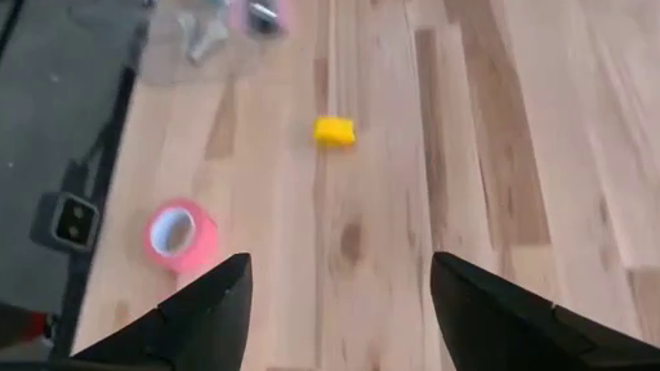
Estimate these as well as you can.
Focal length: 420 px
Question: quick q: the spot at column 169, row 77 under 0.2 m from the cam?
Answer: nope

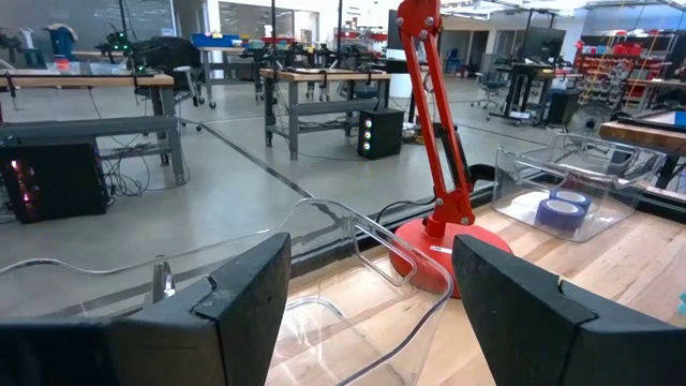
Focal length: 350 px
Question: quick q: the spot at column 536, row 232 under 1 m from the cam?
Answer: yep

